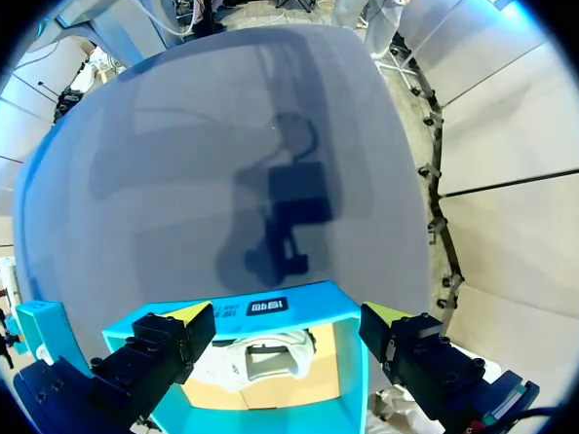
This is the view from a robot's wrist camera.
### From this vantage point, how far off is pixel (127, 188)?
~324 mm.

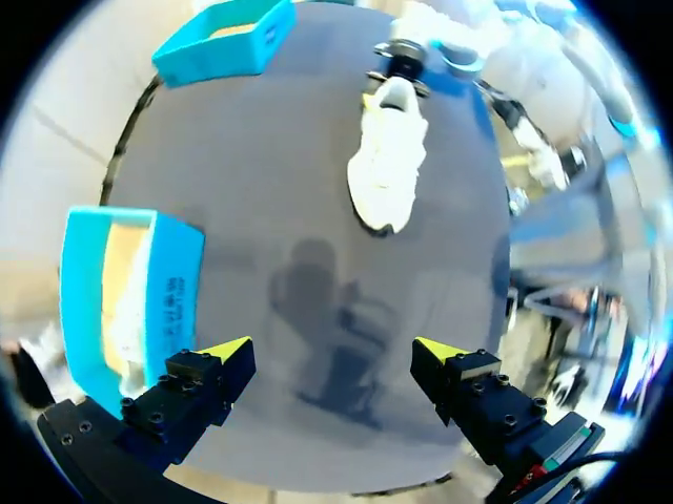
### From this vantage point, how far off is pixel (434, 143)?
~407 mm.

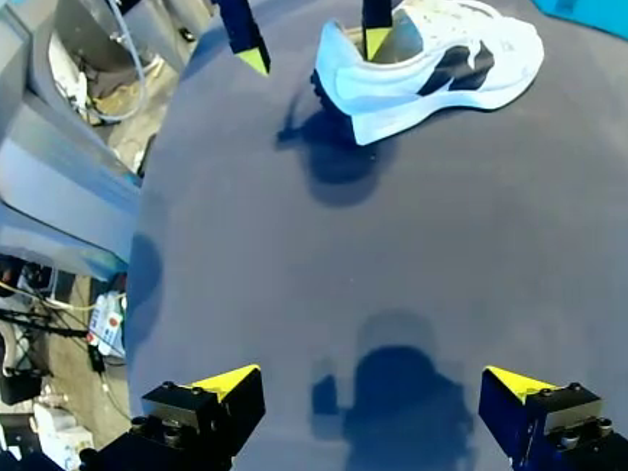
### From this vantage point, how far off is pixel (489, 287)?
~224 mm.

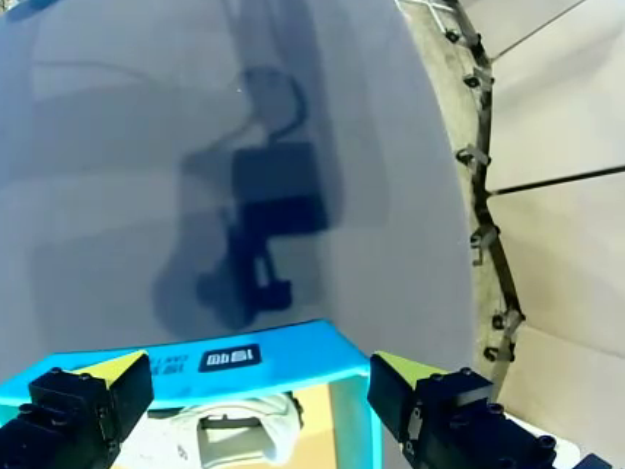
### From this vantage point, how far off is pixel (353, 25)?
~381 mm.

